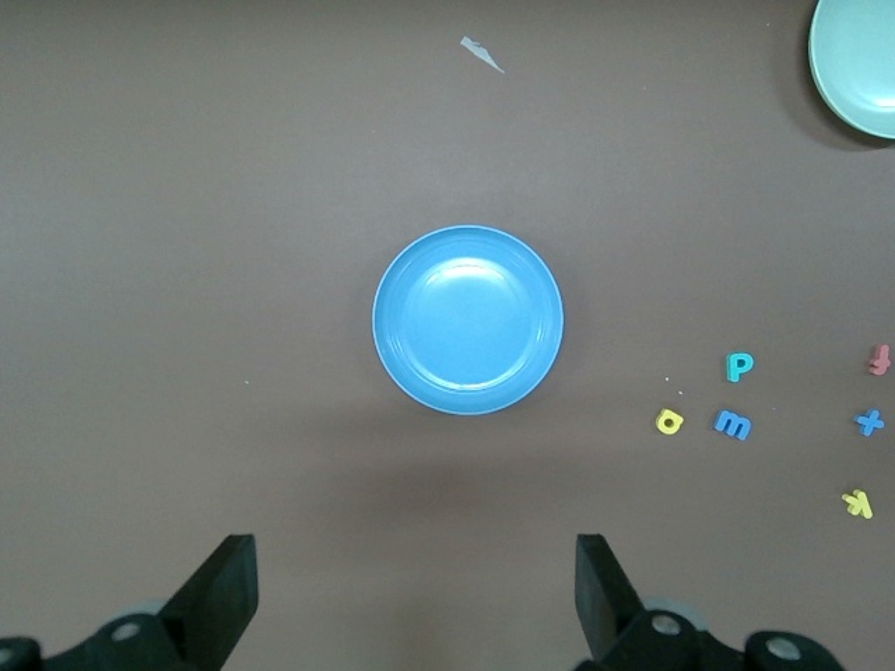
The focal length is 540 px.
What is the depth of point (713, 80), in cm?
55.8
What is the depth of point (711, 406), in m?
0.59
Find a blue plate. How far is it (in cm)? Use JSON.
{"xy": [469, 319], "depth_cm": 57.9}
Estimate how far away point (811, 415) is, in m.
0.60
